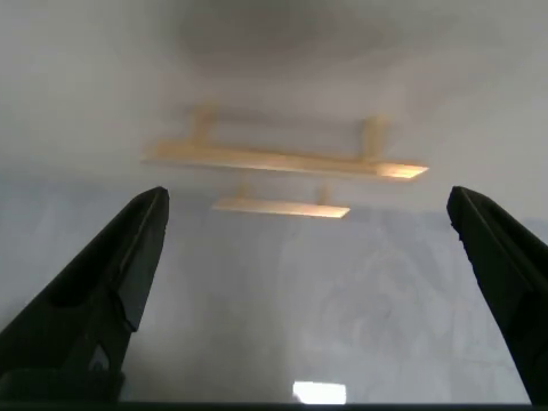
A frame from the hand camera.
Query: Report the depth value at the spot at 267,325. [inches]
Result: 23.4 in.
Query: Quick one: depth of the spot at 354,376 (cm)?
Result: 58.8 cm.
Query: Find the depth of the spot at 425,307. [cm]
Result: 59.2 cm.
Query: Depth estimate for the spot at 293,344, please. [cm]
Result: 59.1 cm.
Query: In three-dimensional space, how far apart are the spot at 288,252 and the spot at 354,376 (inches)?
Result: 8.7 in.
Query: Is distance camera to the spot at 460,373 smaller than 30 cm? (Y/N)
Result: N.
